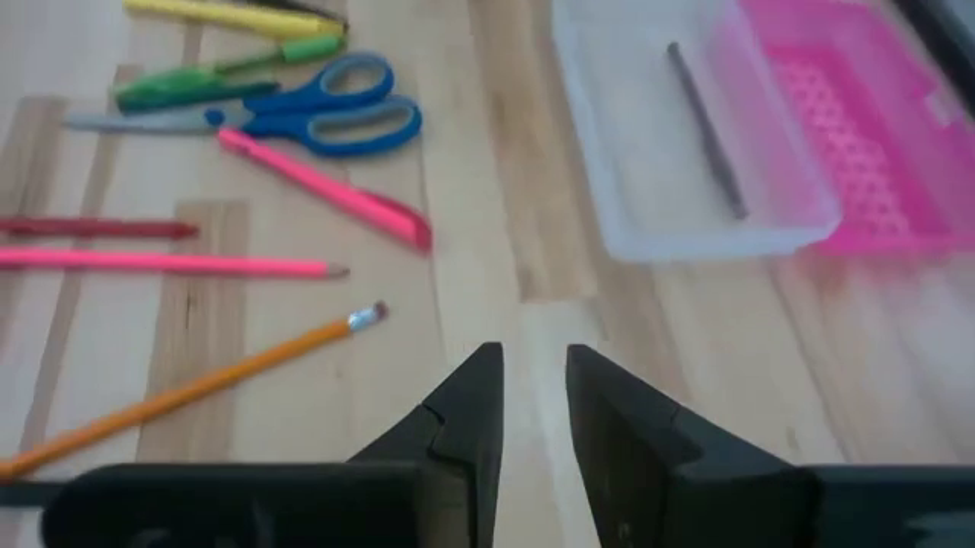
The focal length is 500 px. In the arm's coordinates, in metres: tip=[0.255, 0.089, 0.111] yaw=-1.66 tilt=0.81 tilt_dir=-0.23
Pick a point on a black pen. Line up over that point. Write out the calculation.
Black pen: at (722, 172)
Going straight down, the gripper lands at: (469, 438)
Error right in the picture ≈ 0.159 m
Error up in the picture ≈ 0.166 m
Picture right, in the arm's axes = (cos(yaw), sin(yaw)) = (cos(-1.66), sin(-1.66)) = (-0.089, -0.996)
Picture up, in the arm's axes = (-sin(yaw), cos(yaw)) = (0.996, -0.089)
Move = error right * picture right + error up * picture up = 0.159 * (-0.089, -0.996) + 0.166 * (0.996, -0.089) = (0.151, -0.173) m
Target = tip + move = (0.255, 0.089) + (0.151, -0.173) = (0.406, -0.084) m
Length of the move = sqrt(0.151^2 + (-0.173)^2) = 0.230 m
Lined up before moving (within 0.02 m)? 0.230 >= 0.02, so no
